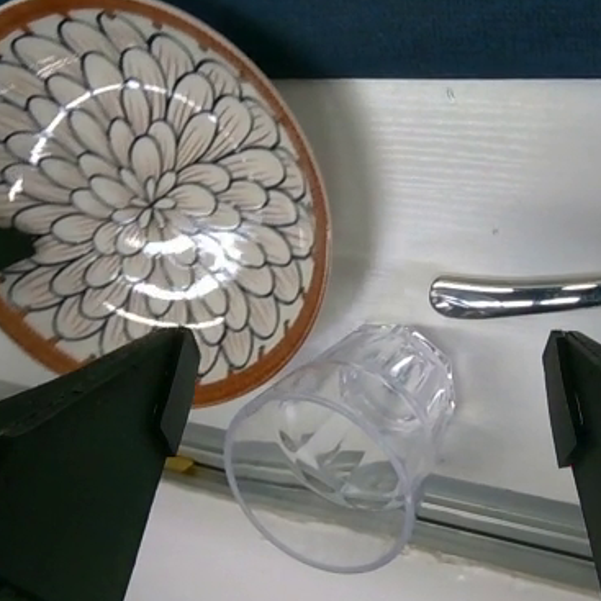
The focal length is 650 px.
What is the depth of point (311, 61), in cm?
28.4
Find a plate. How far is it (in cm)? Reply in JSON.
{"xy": [100, 126], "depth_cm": 31.6}
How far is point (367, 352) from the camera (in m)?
0.306
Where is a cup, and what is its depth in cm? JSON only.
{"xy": [333, 451], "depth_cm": 32.7}
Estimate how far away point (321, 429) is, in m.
0.329
